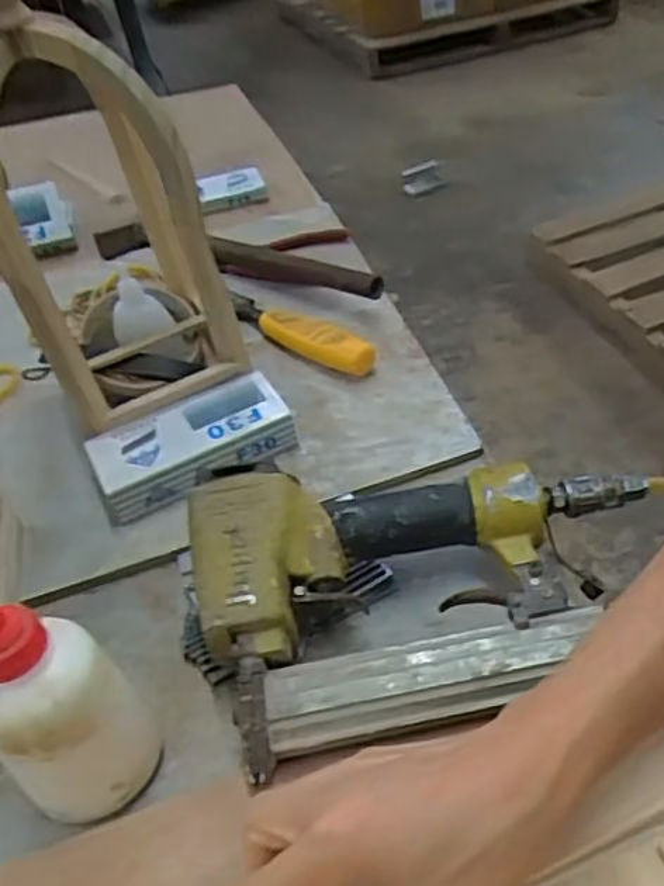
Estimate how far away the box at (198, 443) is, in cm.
53.8
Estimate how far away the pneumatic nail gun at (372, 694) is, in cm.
42.4
